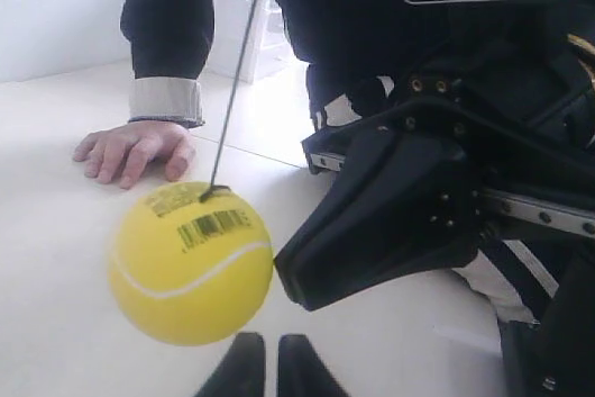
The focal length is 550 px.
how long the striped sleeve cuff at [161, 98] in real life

85 mm

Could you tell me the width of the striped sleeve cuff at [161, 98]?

50 mm

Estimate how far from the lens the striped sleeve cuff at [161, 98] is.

671 mm

